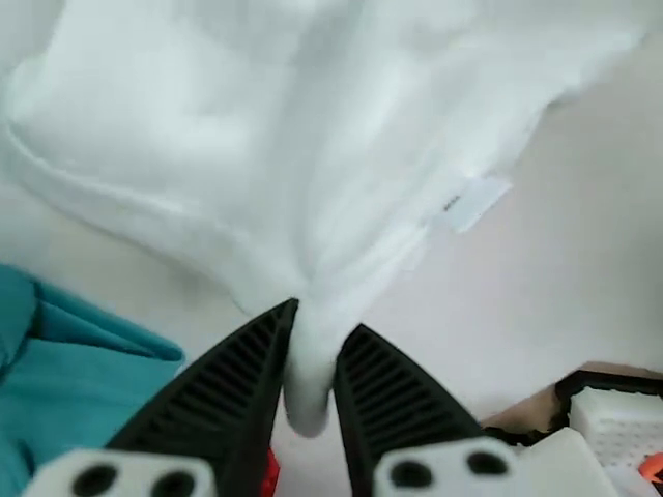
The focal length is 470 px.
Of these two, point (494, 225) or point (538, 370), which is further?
point (538, 370)

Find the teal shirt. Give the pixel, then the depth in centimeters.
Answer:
(73,362), 16.2 centimeters

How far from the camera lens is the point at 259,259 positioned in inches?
5.98

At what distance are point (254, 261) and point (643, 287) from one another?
168 mm

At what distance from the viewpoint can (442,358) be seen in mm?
209

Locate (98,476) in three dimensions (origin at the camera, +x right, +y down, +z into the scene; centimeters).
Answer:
(-3.6, 3.6, 7.3)

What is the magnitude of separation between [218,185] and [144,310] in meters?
0.06

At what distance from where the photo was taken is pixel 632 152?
0.17 m

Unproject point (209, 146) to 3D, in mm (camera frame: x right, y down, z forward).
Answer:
(-37, -30, 140)

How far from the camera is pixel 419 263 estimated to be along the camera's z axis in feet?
0.59

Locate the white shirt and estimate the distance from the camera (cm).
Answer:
(312, 124), 13.8 cm

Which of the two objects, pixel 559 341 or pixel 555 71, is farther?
pixel 559 341

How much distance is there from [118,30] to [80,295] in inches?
3.59

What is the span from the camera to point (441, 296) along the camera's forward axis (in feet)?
0.62

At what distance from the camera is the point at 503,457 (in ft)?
0.25

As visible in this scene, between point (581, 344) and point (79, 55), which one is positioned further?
point (581, 344)

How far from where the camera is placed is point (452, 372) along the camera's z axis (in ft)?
0.70

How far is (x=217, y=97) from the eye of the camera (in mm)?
136

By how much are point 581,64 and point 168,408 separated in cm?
14.8
